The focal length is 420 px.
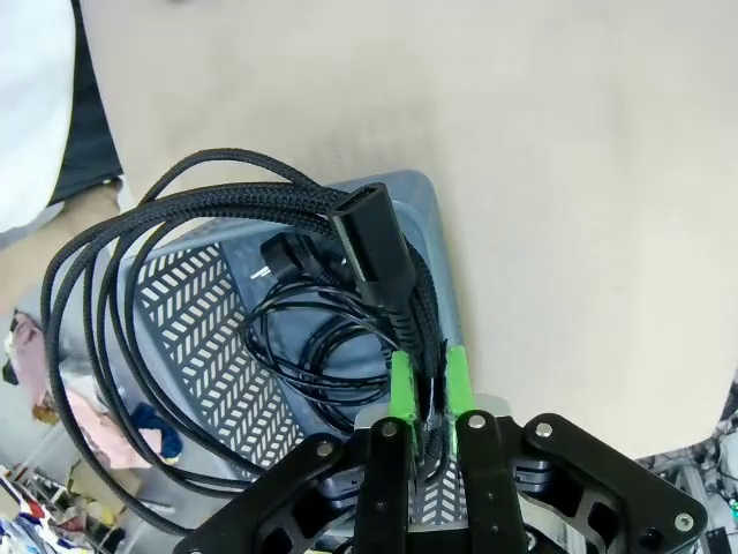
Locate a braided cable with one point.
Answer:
(140, 231)

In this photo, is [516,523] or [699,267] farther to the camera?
[699,267]

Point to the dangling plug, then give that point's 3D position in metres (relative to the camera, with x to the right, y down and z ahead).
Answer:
[367, 242], at (-0.001, -0.011, 0.110)

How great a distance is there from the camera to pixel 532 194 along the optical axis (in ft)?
0.989

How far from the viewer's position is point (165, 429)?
2087 millimetres

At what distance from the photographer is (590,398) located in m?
0.375

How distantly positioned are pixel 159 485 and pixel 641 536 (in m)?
3.280

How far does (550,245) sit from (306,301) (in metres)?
0.207

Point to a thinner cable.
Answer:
(306, 347)

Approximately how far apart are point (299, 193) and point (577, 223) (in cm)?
26.2

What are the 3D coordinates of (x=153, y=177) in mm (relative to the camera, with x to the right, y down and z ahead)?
(-211, -103, 361)

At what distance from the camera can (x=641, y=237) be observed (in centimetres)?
29.5

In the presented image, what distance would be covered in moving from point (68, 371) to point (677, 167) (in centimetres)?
265.4

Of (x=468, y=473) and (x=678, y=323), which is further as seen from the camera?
(x=678, y=323)

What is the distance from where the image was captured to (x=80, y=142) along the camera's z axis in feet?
1.215

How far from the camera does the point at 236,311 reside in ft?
1.281

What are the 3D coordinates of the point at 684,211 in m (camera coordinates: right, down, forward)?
(0.261, -0.060, 0.275)

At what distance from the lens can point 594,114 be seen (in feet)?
0.862

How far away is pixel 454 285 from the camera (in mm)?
350

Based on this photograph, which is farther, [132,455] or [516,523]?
[132,455]
